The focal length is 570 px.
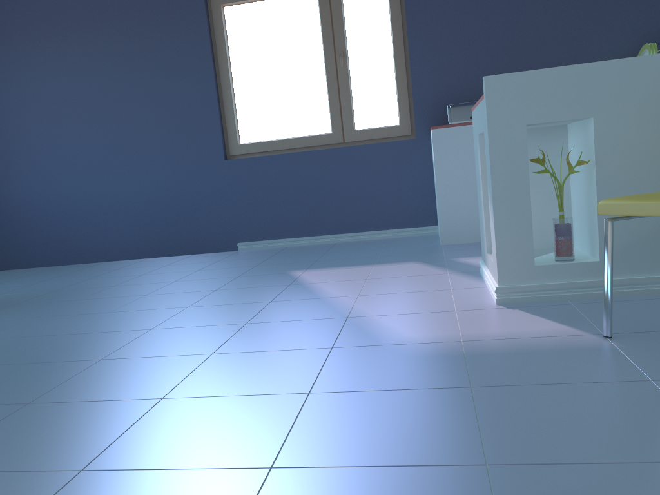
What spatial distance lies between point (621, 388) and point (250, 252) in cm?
331

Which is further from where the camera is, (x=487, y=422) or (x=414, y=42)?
(x=414, y=42)

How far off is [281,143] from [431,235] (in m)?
1.34

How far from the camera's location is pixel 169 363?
1761 millimetres

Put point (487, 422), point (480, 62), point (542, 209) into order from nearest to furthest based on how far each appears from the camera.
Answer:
point (487, 422) → point (542, 209) → point (480, 62)

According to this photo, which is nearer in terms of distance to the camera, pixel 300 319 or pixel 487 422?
pixel 487 422

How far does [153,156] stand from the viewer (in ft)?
14.8

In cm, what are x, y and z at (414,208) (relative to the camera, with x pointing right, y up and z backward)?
(62, 29, -424)

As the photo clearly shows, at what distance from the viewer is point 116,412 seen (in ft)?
4.63

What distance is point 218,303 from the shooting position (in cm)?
258

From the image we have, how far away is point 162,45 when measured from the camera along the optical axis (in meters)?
4.38

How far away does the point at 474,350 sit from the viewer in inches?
62.3

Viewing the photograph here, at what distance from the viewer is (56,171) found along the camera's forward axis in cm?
467

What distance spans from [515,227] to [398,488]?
129cm

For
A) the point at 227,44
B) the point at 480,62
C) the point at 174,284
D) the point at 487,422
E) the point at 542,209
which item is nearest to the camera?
the point at 487,422

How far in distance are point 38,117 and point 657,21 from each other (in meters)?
4.64

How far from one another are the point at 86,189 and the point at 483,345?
156 inches

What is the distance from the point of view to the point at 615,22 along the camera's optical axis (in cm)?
385

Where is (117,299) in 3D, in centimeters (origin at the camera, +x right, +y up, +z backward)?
(-110, -27, -295)

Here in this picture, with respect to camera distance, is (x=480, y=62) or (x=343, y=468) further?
(x=480, y=62)

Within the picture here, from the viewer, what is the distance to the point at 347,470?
102 cm

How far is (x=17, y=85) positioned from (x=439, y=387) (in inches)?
181

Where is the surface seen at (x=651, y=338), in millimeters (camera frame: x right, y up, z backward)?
(861, -244, -1532)
